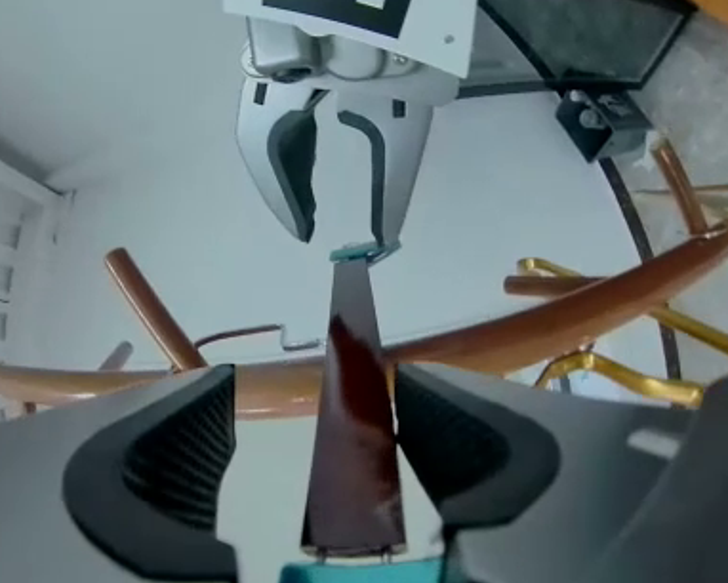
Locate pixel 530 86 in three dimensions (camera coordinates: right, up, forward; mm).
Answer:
(593, 641, 763)

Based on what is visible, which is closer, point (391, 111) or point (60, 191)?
point (391, 111)

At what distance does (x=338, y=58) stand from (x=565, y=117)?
1.402 meters

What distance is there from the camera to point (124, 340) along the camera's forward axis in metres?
0.910

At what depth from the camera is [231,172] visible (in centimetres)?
99.5

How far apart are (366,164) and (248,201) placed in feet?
1.552

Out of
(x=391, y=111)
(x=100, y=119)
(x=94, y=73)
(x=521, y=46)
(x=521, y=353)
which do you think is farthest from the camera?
(x=521, y=46)

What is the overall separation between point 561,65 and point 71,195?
8.710ft

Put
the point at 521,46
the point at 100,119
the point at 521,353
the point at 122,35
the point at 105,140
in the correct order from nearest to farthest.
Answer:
the point at 521,353, the point at 122,35, the point at 100,119, the point at 105,140, the point at 521,46

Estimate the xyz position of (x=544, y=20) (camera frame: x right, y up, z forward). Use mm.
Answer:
(1006, 1283, 969)

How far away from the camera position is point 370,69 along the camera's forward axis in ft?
0.364

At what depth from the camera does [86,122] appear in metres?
0.722

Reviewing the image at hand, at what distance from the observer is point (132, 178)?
0.984 metres

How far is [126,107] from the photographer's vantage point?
744mm

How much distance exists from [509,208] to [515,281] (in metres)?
0.943

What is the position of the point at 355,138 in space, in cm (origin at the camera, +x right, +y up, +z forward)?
(-1.9, 59.4, 101.6)

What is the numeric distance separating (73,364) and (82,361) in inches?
2.75

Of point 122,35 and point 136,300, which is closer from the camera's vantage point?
point 136,300

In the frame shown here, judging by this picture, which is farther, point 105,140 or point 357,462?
point 105,140

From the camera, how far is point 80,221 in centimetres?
95.7

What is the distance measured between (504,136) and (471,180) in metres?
0.274

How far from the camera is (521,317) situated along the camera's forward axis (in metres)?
0.167

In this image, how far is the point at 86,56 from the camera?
0.468 meters
